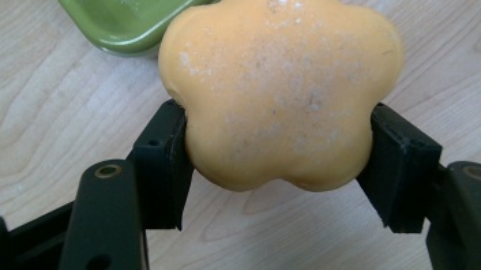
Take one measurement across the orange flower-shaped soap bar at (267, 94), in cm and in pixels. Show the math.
True size: about 5.7 cm
Edge pixels: (205, 174), (340, 2)
Size in pixels = sqrt((340 - 205)^2 + (174 - 2)^2) = 219 px
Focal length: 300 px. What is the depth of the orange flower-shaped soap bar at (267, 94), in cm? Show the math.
Depth = focal length * true size / size in pixels = 300 * 5.7 / 219 = 7.8 cm
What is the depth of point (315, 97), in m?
0.075
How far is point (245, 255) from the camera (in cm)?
16.4
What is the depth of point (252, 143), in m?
0.076
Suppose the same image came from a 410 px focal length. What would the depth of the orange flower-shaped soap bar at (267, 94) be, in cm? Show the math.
Depth = focal length * true size / size in pixels = 410 * 5.7 / 219 = 10.7 cm
